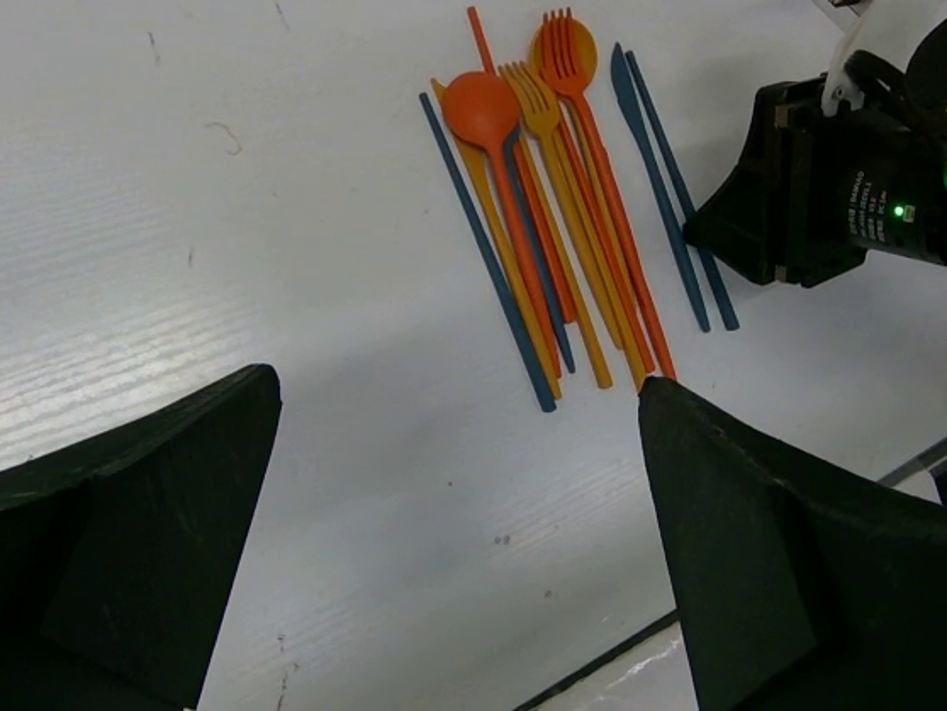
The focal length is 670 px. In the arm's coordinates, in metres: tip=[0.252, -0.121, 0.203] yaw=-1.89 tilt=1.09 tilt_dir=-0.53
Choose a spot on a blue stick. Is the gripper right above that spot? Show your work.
Blue stick: pixel (509, 307)
Going straight down, the gripper lands at: (325, 403)
Gap right in the image ≈ 0.096 m
Gap up in the image ≈ 0.054 m
Image right, in the arm's axes = (cos(yaw), sin(yaw)) = (cos(-1.89), sin(-1.89)) = (-0.314, -0.949)
Image up, in the arm's axes = (-sin(yaw), cos(yaw)) = (0.949, -0.314)
Move = gap right × image right + gap up × image up = 0.096 × (-0.314, -0.949) + 0.054 × (0.949, -0.314) = (0.021, -0.108) m
Target = tip + move = (0.252, -0.121) + (0.021, -0.108) = (0.273, -0.229) m
Distance to move = √(0.021² + (-0.108)²) = 0.110 m
Lined up (within 0.02 m)? 0.110 ≥ 0.02, so no
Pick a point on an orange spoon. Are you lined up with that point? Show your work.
Orange spoon: pixel (479, 104)
Going straight down, the gripper lands at: (325, 403)
Gap right in the image ≈ 0.070 m
Gap up in the image ≈ 0.160 m
Image right, in the arm's axes = (cos(yaw), sin(yaw)) = (cos(-1.89), sin(-1.89)) = (-0.314, -0.949)
Image up, in the arm's axes = (-sin(yaw), cos(yaw)) = (0.949, -0.314)
Move = gap right × image right + gap up × image up = 0.070 × (-0.314, -0.949) + 0.160 × (0.949, -0.314) = (0.130, -0.117) m
Target = tip + move = (0.252, -0.121) + (0.130, -0.117) = (0.382, -0.238) m
Distance to move = √(0.130² + (-0.117)²) = 0.175 m
Lined up (within 0.02 m)? 0.175 ≥ 0.02, so no
